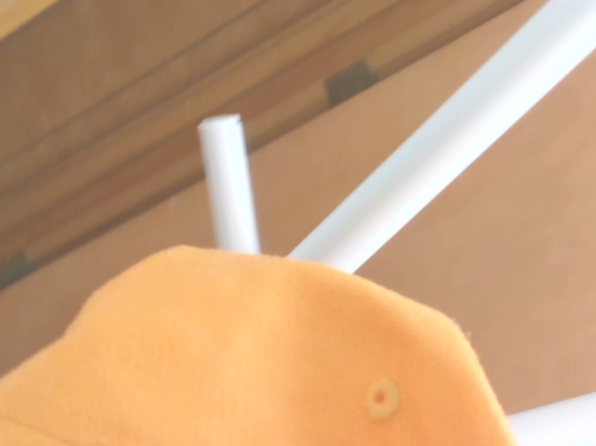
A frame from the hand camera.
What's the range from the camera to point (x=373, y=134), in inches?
Roughly 61.1 inches from the viewpoint.
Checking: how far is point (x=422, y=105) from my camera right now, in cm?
150.9 centimetres.
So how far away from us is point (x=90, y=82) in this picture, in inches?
71.3 inches, roughly.
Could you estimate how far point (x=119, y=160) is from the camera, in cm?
Depth: 179.4 centimetres.
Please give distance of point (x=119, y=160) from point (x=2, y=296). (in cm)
Best guess: 39.6 centimetres.
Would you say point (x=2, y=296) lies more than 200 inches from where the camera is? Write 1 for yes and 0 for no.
0
